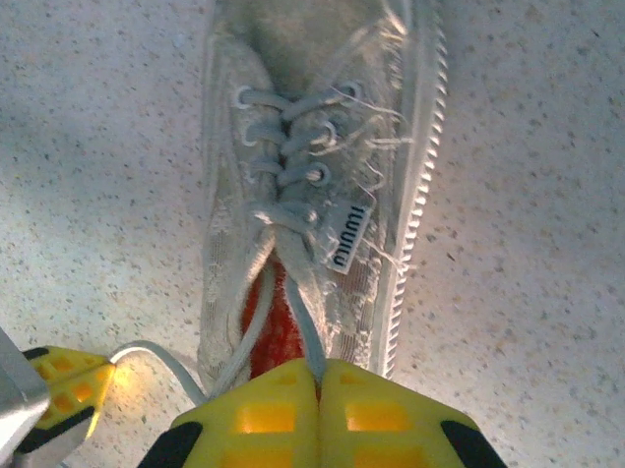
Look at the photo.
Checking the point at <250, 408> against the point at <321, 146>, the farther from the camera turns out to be the point at <321, 146>.
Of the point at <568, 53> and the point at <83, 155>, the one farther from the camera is the point at <83, 155>.
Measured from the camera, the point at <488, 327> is 17.0 cm away.
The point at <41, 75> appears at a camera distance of 24.2 cm.
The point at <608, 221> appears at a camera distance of 15.3 cm.
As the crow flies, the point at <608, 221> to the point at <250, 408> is 15.9 cm.
